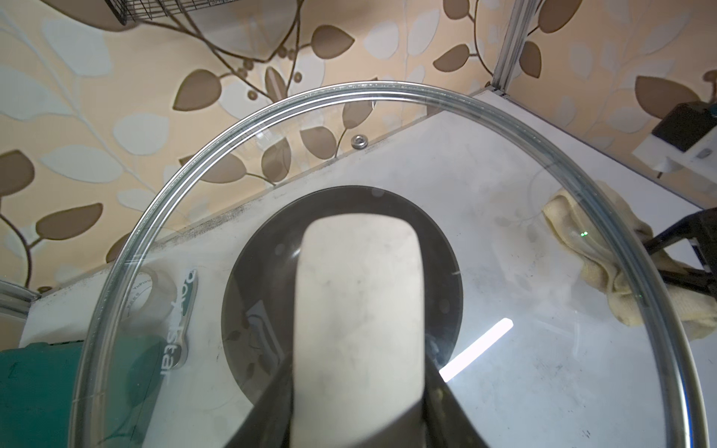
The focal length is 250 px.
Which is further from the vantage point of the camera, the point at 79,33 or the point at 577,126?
the point at 577,126

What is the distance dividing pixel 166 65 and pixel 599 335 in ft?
2.310

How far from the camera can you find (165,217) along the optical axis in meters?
0.174

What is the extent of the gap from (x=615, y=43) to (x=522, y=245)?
0.435 metres

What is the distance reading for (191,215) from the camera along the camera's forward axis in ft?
1.732

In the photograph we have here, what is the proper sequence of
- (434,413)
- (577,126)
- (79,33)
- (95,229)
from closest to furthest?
(434,413), (79,33), (95,229), (577,126)

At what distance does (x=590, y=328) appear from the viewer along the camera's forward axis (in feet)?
1.109

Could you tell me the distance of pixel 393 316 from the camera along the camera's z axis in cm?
7.3

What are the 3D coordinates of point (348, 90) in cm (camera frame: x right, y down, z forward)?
(-0.7, -10.0, 20.2)

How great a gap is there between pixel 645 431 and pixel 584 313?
0.122 meters

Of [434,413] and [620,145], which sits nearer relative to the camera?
[434,413]

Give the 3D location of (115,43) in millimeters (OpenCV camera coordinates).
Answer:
(-322, -223, 332)

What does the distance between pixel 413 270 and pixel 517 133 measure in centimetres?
16.1

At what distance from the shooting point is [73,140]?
0.374m

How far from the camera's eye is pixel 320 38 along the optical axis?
0.443m

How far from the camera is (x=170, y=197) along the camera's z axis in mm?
174

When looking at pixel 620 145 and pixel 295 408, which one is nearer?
pixel 295 408

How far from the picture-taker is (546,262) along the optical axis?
0.396m

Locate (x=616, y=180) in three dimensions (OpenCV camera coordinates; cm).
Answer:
(48.1, -7.4, 46.4)

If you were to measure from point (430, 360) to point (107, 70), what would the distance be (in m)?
0.513

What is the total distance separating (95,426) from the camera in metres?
0.127

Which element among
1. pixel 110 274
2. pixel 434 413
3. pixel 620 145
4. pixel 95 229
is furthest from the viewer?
pixel 620 145

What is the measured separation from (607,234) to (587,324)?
0.276 meters
